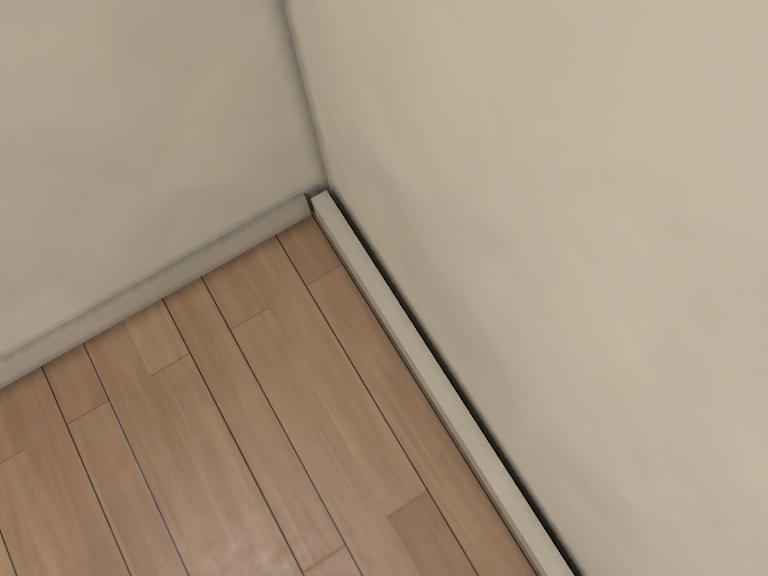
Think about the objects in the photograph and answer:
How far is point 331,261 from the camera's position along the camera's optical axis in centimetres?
145.3

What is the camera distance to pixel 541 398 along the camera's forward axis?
71.8 centimetres

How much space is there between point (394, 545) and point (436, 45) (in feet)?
3.830

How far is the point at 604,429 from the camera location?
1.865 feet

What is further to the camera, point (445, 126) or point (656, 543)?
point (656, 543)

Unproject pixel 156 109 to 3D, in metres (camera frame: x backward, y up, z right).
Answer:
(-0.874, 0.306, -0.389)

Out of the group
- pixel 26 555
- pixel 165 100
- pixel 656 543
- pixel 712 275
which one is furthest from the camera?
pixel 26 555

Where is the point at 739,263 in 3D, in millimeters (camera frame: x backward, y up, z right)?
(-272, 13, 189)

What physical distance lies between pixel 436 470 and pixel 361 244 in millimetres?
612

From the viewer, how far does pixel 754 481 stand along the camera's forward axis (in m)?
0.366

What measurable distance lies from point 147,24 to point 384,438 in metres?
1.025

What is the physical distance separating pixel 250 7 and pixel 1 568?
1414mm

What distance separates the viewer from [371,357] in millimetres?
1377

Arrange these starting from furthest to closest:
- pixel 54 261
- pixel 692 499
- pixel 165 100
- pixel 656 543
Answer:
pixel 54 261, pixel 165 100, pixel 656 543, pixel 692 499

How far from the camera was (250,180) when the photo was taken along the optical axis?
1.210m

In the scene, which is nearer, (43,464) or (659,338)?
(659,338)

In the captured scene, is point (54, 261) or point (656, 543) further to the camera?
point (54, 261)

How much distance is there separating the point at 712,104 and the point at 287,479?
4.160 feet

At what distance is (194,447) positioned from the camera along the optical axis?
1.321 m

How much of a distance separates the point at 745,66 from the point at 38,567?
1.634 meters

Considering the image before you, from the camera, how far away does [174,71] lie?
32.59 inches

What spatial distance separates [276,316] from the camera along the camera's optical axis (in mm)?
1412

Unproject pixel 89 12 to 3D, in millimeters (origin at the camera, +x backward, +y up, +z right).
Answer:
(-674, 364, -389)
